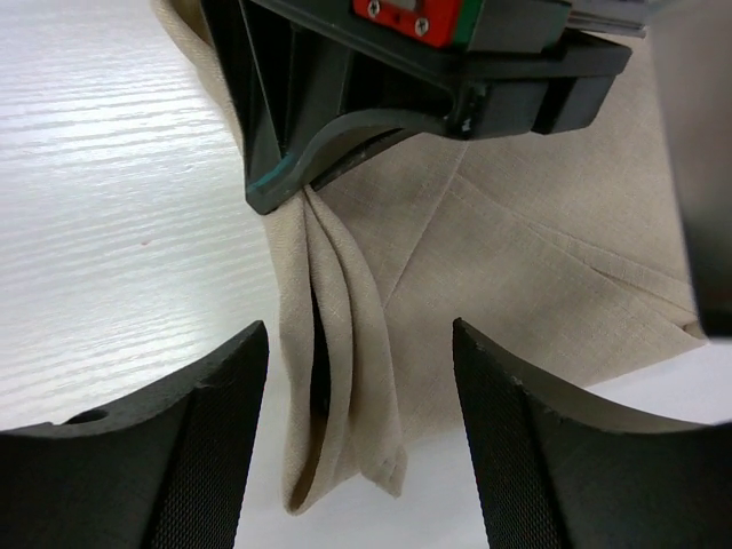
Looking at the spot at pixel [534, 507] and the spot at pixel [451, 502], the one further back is the spot at pixel [451, 502].
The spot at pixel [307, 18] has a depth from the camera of nine centimetres.
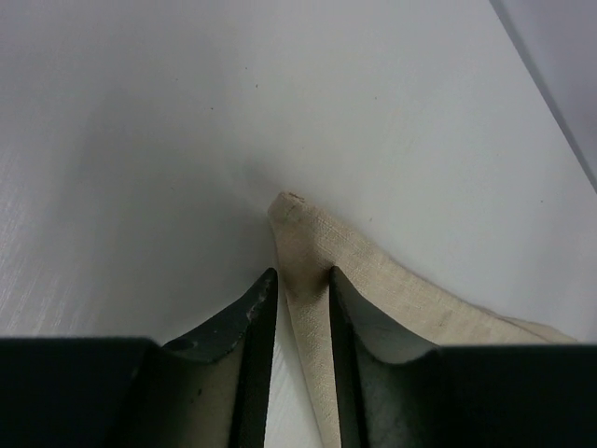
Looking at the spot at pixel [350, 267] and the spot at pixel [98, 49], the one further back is the spot at pixel [350, 267].
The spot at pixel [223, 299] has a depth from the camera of fourteen centimetres.
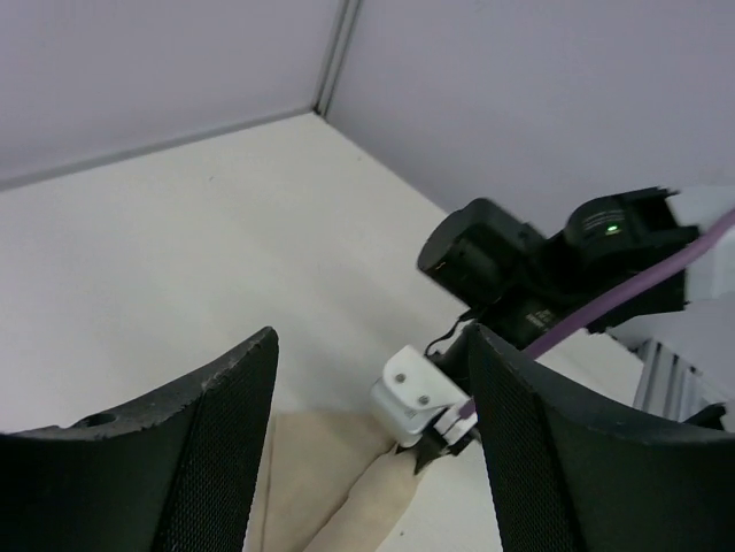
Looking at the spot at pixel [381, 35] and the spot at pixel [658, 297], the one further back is the spot at pixel [381, 35].
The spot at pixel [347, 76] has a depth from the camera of eighty-two centimetres.
